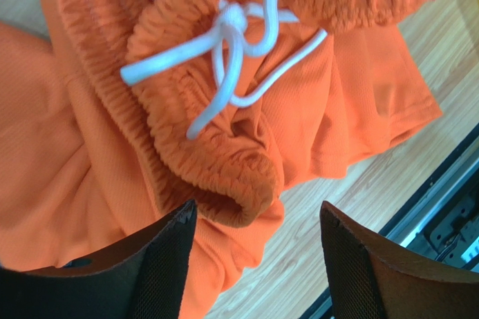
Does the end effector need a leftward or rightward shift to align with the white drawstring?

Left.

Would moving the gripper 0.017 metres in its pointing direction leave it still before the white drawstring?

Yes.

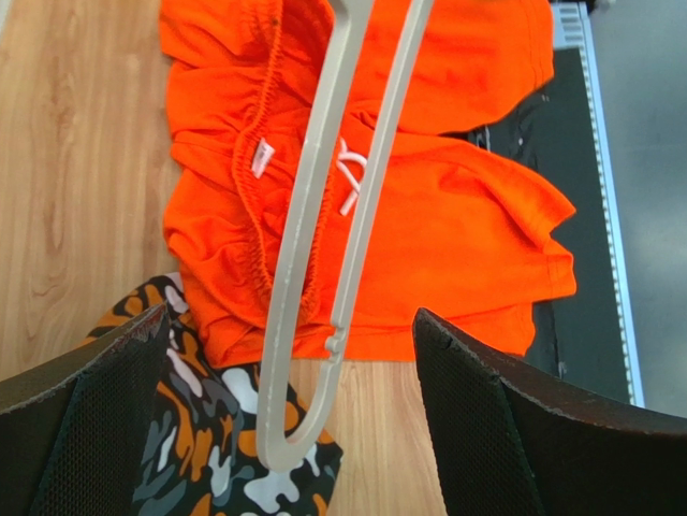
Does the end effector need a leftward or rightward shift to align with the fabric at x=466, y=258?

Right.

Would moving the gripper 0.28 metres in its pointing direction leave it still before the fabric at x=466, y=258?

No.

